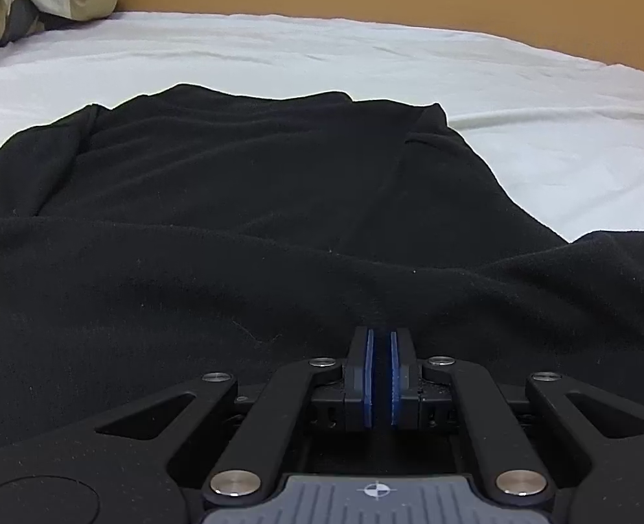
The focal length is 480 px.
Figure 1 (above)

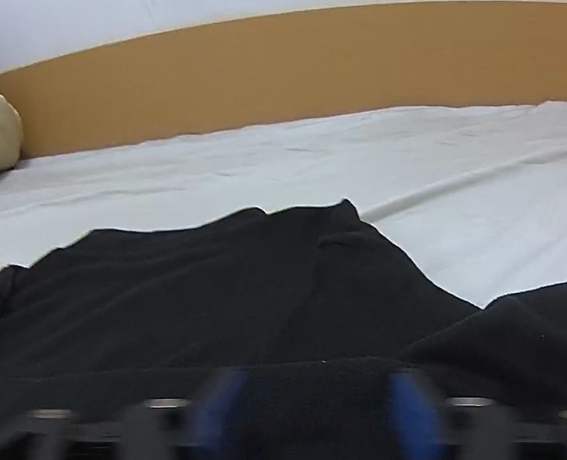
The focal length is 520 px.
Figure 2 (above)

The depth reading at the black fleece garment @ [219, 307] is 13 in.
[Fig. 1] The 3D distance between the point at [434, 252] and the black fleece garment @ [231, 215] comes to 4 in.
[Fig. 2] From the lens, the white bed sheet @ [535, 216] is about 17 in away.
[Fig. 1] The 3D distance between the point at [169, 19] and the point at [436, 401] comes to 40 in.
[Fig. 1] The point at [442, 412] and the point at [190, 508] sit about 2 in from each other.
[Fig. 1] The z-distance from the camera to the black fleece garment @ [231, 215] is 10 in.
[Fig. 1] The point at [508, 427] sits 3 in from the camera.
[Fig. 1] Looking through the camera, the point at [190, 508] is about 2 in away.
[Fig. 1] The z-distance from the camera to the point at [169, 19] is 35 in.
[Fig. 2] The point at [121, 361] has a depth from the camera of 11 in.
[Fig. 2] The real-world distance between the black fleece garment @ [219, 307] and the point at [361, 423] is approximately 8 in.
